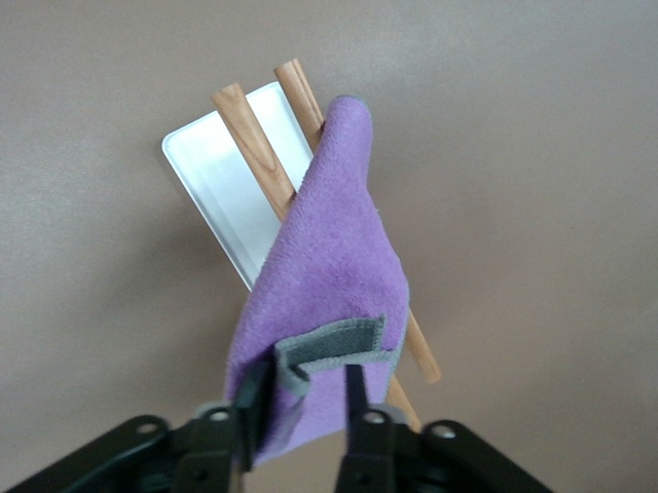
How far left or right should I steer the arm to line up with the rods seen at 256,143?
2.5 cm left.

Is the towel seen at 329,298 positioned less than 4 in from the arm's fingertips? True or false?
true

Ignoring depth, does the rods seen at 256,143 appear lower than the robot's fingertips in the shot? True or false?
False.

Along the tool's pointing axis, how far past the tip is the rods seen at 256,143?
About 3.1 cm.

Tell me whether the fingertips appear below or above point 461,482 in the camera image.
Above.

